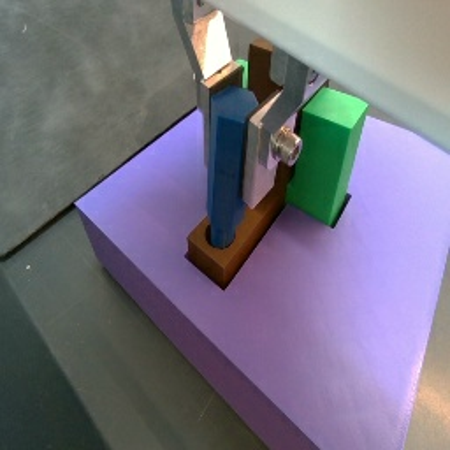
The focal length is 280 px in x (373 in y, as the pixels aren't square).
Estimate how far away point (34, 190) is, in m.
0.272
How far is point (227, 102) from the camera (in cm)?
12.2
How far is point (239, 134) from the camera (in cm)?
11.6
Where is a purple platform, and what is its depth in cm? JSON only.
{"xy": [320, 336], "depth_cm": 14.4}
